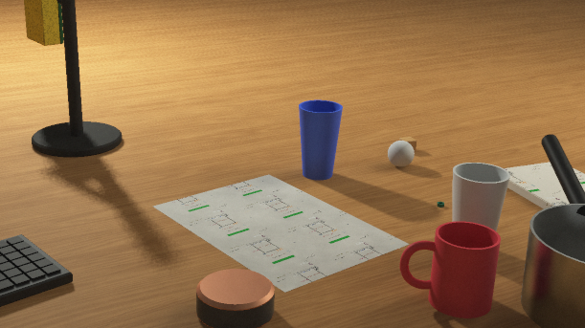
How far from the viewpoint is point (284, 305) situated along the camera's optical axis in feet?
3.002

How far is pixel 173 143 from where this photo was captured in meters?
1.396

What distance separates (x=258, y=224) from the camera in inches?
43.67

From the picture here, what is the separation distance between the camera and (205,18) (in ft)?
7.923

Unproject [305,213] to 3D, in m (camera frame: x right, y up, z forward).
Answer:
(0.019, -0.070, 1.146)

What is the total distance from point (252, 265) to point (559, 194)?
1.626ft

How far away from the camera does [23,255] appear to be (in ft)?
3.193

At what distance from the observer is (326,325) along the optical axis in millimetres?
879

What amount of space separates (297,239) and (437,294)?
0.226 metres

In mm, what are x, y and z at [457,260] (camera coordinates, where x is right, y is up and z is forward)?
(177, -104, 882)

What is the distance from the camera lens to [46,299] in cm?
90.8

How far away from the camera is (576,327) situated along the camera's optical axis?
0.857 metres

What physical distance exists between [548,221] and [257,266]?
0.349 m

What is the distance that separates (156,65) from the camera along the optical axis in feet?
6.191

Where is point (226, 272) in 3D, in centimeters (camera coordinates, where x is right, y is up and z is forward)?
(-7.4, -12.1, 91.0)

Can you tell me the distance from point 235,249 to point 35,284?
251 mm
